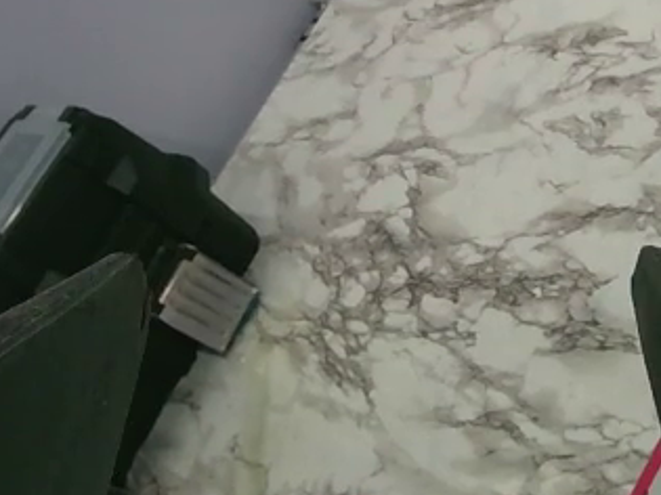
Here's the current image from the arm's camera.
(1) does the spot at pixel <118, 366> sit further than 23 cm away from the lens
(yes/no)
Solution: No.
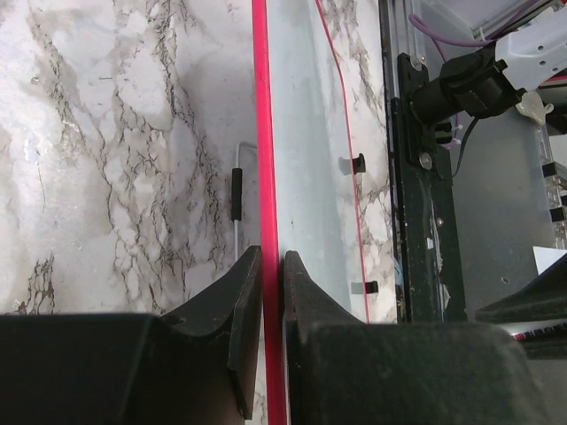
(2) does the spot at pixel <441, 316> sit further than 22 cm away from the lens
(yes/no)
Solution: Yes.
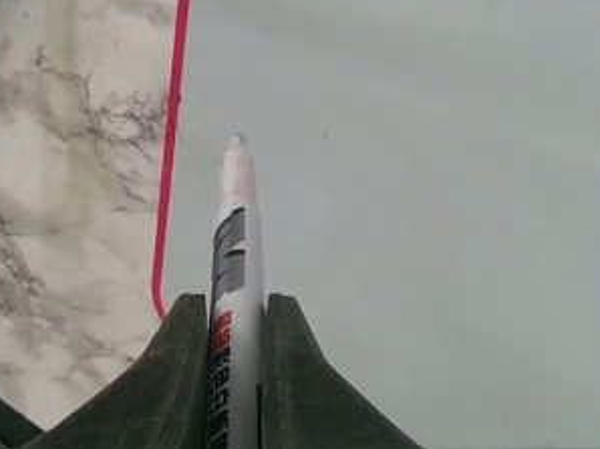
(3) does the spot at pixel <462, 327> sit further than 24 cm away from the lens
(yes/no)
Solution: Yes.
